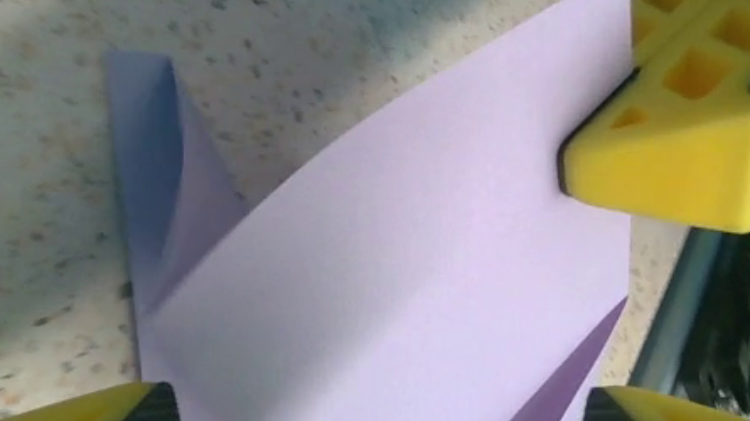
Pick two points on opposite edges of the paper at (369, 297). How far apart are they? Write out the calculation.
Real span ≈ 12.0 cm
Opposite edges: (136, 325), (625, 267)
Span in pixels = sqrt((625 - 136)^2 + (325 - 267)^2) = 492 px
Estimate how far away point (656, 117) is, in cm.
12.2
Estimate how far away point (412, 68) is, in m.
0.208
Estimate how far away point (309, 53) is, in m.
0.178
